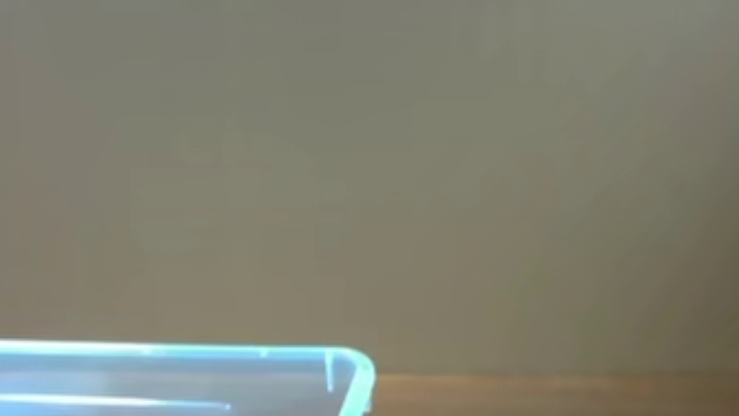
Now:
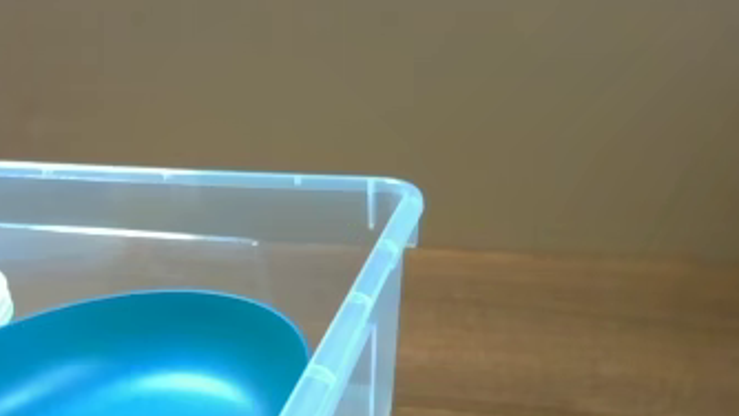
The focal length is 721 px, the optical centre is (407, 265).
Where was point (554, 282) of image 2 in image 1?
[498, 403]
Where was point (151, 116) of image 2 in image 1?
[121, 264]
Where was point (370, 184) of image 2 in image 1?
[327, 355]
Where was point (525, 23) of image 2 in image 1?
[458, 177]
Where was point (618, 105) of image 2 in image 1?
[544, 243]
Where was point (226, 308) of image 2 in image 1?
out of view
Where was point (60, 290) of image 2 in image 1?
out of view
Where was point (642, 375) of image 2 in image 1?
out of view
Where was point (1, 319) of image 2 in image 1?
out of view
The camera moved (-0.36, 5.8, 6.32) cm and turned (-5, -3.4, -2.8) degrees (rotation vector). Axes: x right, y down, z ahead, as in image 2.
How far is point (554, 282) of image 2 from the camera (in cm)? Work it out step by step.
Match in image 1: (498, 403)
Lens distortion: small
Corrected for the turn = (498, 403) rotated by (5, 3.4, 2.8) degrees = (535, 345)
Disparity in y = 345 − 282 = 63 px
Pixels from centre = 345 − 265 = 80 px
Depth = (focal length × move down − pixels from centre × move ahead) ÷ disparity = (721 × 5.8 − 80 × 6.32) ÷ 63 = (4181.8 − 505.6) ÷ 63 = 3676.2 ÷ 63 = 58.4 cm
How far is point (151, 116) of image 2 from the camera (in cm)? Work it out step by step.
Match in image 1: (121, 264)
Lens distortion: small
Corrected for the turn = (121, 264) rotated by (5, 3.4, 2.8) degrees = (170, 189)
Disparity in y = 189 − 116 = 73 px
Pixels from centre = 189 − 265 = -76 px
Depth = (focal length × move down − pixels from centre × move ahead) ÷ disparity = (721 × 5.8 − (-76) × 6.32) ÷ 73 = (4181.8 − (-480.32)) ÷ 73 = 4662.12 ÷ 73 = 63.9 cm
